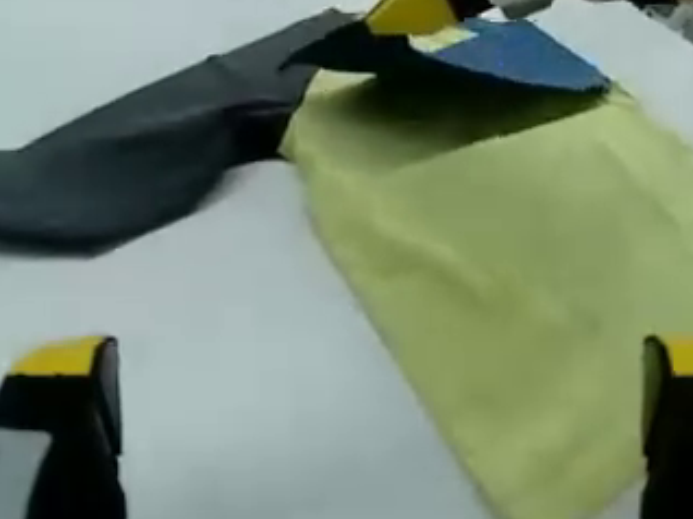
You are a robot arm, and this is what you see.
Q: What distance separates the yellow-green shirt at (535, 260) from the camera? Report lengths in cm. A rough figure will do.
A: 24 centimeters
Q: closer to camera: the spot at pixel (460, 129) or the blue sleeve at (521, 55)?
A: the spot at pixel (460, 129)
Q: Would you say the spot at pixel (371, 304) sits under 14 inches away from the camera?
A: yep
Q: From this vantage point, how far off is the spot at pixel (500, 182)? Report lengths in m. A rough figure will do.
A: 0.28 meters
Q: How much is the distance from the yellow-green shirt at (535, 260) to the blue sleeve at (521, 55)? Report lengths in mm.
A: 267 millimeters
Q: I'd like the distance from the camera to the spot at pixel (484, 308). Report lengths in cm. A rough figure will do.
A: 21 centimeters
